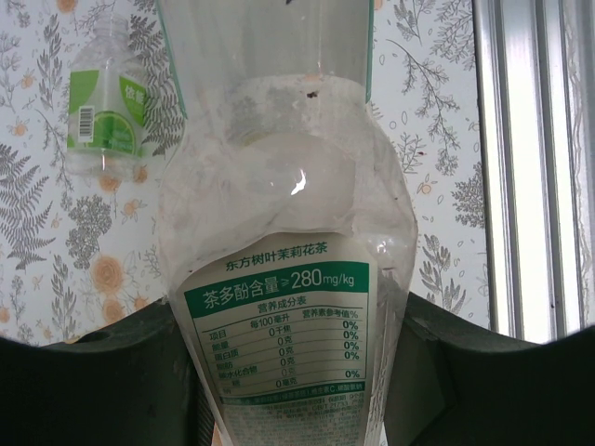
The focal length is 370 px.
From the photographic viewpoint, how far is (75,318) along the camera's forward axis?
1.344ft

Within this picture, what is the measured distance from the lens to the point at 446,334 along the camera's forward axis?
75mm

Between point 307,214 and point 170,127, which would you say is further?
point 170,127

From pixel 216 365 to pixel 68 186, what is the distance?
414 millimetres

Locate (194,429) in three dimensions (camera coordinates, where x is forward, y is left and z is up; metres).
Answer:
(0.098, 0.027, -0.056)

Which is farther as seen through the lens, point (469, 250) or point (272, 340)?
point (469, 250)

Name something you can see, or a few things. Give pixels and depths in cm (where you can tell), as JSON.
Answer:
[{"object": "small green-labelled bottle", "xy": [106, 111], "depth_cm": 33.5}, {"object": "clear bottle", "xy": [287, 223]}]

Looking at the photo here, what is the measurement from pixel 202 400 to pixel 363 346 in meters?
0.049

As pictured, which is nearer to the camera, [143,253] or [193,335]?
[193,335]

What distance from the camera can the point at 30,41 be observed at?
42.9 centimetres

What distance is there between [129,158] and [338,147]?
0.350 metres

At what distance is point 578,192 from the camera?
0.279m

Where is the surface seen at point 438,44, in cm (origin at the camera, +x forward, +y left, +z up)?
(30.7, -12.3, 15.3)

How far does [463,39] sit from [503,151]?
3.94 inches

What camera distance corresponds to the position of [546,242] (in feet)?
0.937

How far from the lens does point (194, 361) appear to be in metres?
0.086

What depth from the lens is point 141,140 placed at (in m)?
0.386

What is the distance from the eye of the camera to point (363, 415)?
98mm
